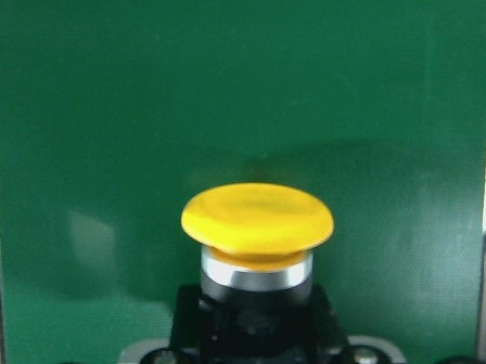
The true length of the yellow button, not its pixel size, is four centimetres.
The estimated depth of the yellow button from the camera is thirteen centimetres.
